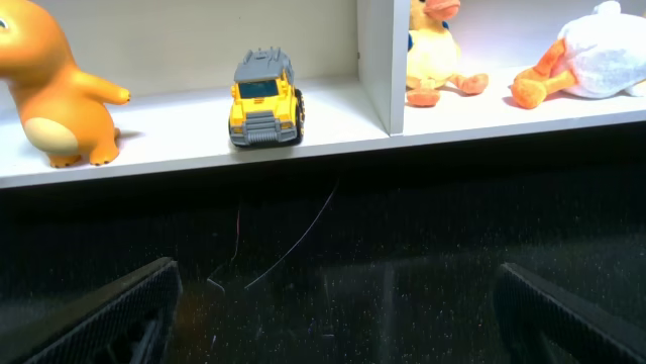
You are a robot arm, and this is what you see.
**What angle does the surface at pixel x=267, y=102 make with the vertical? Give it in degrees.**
Around 66 deg

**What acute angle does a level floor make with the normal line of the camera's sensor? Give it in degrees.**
Around 36 deg

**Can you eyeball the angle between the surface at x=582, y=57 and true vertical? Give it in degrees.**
Around 11 deg

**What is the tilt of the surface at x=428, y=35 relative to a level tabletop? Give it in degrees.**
Around 53 deg

